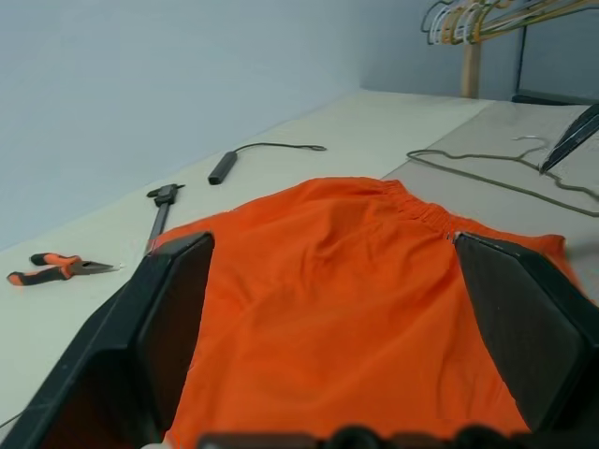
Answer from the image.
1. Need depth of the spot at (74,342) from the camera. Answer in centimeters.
6.2
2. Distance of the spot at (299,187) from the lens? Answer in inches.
20.1
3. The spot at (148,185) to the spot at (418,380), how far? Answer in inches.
23.9
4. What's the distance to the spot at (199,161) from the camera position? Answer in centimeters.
76.2
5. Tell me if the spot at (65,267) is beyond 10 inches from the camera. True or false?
True.
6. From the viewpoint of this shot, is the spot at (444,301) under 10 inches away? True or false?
False.
